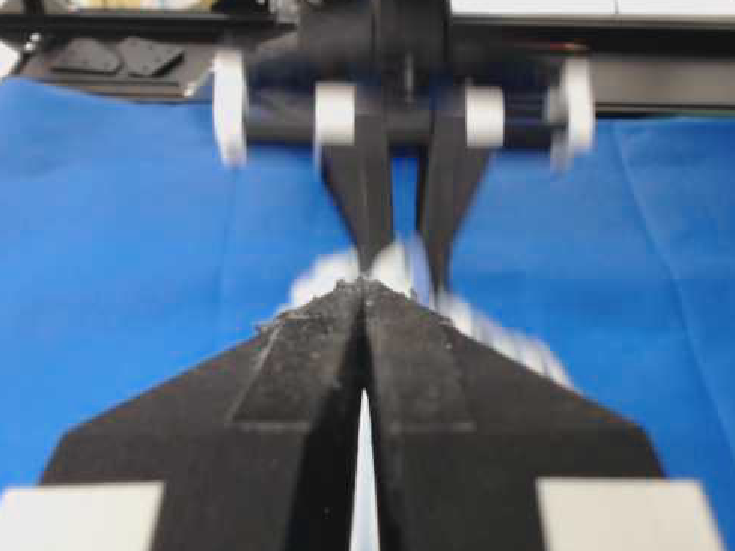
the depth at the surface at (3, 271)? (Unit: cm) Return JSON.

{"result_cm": 62.1}

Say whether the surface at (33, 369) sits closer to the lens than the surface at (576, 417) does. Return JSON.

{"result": false}

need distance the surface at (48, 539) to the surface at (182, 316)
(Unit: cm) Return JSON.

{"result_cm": 51.9}

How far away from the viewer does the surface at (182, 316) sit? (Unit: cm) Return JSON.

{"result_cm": 59.0}

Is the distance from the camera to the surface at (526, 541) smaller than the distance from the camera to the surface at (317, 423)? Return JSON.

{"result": true}

